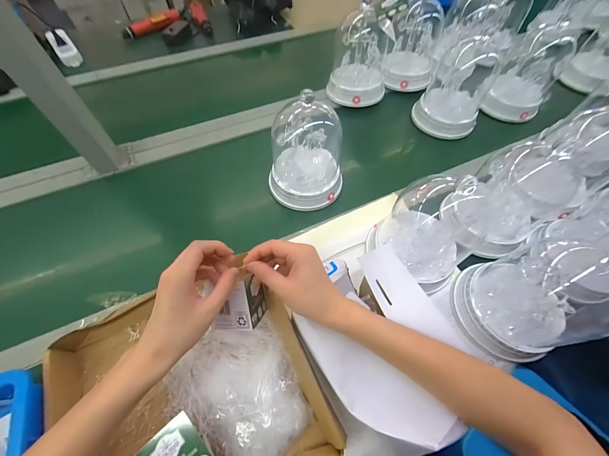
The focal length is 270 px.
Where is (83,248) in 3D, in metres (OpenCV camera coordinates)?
(-1.332, 0.125, 1.634)

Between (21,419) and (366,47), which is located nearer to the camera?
(21,419)

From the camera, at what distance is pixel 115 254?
1.796 metres

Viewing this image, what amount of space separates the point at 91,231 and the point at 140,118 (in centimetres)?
104.7

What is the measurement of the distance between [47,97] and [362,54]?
0.653 meters

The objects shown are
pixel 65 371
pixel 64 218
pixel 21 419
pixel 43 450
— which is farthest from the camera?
pixel 64 218

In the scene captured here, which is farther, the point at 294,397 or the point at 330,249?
the point at 330,249

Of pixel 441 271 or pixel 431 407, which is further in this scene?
pixel 441 271

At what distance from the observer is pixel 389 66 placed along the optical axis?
0.741 m

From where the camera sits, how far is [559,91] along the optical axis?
777mm

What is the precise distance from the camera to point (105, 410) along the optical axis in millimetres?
255

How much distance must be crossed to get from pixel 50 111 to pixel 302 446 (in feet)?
2.107

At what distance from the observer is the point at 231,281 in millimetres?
327

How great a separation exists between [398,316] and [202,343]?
0.918 ft

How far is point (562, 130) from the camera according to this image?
0.508 meters

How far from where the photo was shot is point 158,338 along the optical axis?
0.277m

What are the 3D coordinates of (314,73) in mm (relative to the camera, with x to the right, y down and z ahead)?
(42, -617, 1079)

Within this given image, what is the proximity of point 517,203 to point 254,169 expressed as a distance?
887mm

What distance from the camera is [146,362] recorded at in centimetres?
27.1

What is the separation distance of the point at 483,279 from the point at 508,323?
69 mm

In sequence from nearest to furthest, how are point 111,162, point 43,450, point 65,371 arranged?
point 43,450 → point 65,371 → point 111,162

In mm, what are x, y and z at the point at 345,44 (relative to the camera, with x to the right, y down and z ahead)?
(100, -445, 658)

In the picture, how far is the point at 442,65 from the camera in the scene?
60.8 cm
